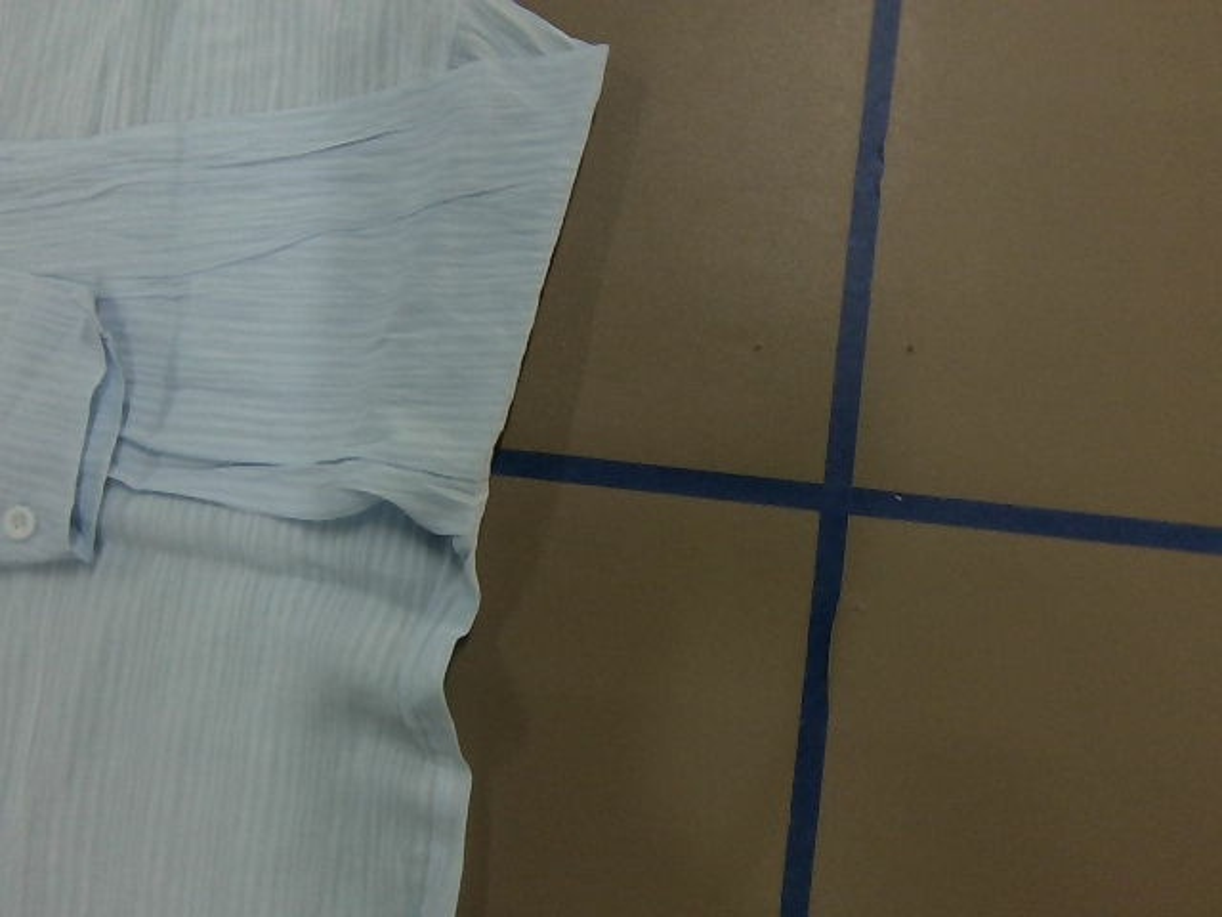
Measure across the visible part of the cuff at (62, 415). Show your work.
Physical size ~ 10.4 cm
Endpoints: (62, 281), (62, 558)
Size in pixels = 558 - 281 = 277 px
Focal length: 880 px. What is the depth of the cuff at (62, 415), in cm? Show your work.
Depth = focal length * physical size / size in pixels = 880 * 10.4 / 277 = 33.0 cm
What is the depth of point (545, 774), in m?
0.309
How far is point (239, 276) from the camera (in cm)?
32.9
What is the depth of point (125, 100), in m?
0.337
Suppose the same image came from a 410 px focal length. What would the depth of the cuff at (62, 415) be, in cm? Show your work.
Depth = focal length * physical size / size in pixels = 410 * 10.4 / 277 = 15.4 cm
